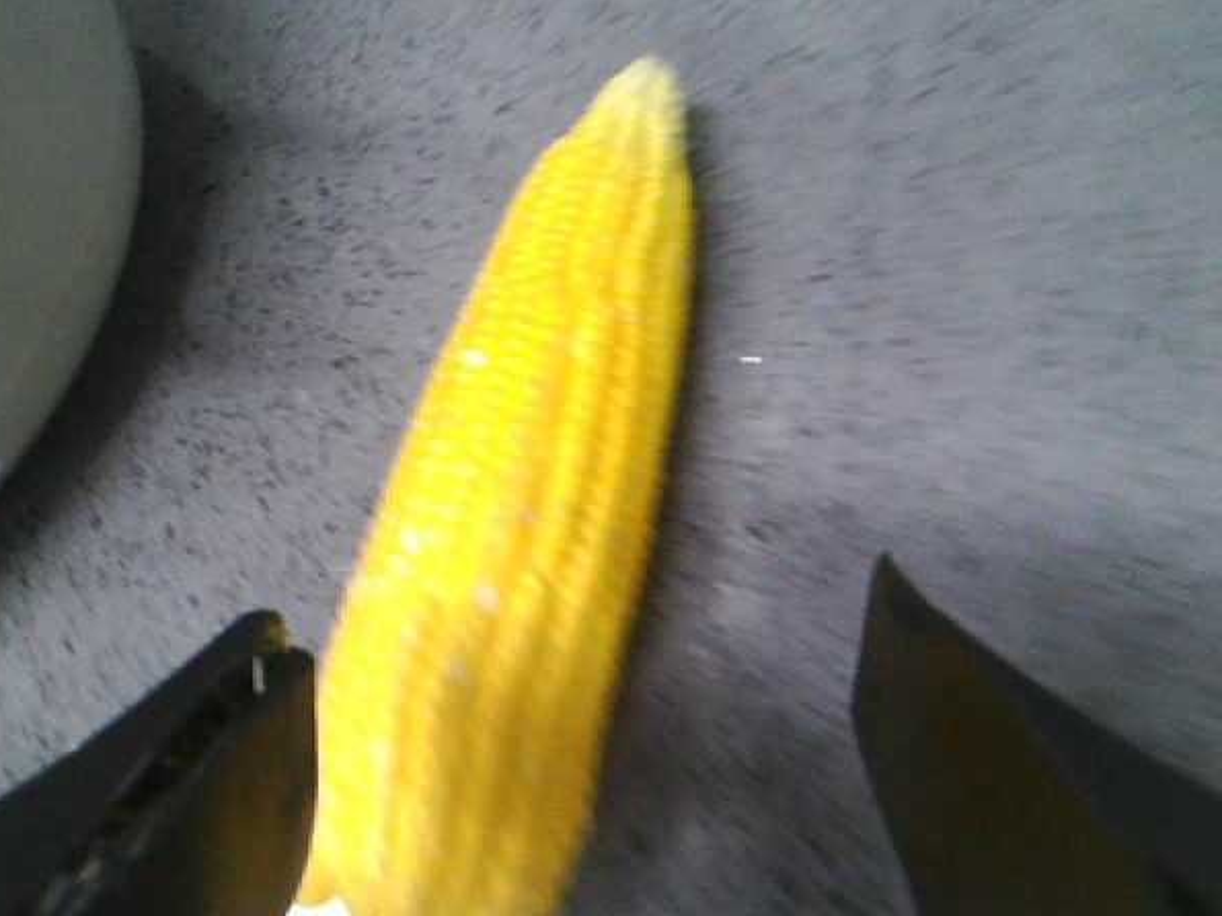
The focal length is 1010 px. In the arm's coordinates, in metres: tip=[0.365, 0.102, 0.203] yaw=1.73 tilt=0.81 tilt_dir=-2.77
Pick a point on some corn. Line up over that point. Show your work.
Corn: at (471, 668)
Where the gripper would land: (689, 755)
Offset right in the picture ≈ -0.029 m
Offset up in the picture ≈ 0.010 m
Picture right, in the arm's axes = (cos(yaw), sin(yaw)) = (cos(1.73), sin(1.73)) = (-0.159, 0.987)
Picture up, in the arm's axes = (-sin(yaw), cos(yaw)) = (-0.987, -0.159)
Move = offset right × picture right + offset up × picture up = -0.029 × (-0.159, 0.987) + 0.010 × (-0.987, -0.159) = (-0.005, -0.030) m
Target = tip + move = (0.365, 0.102) + (-0.005, -0.030) = (0.360, 0.072) m
Distance to move = √((-0.005)² + (-0.030)²) = 0.030 m
Lined up to begin with (within 0.02 m)? 0.030 ≥ 0.02, so no
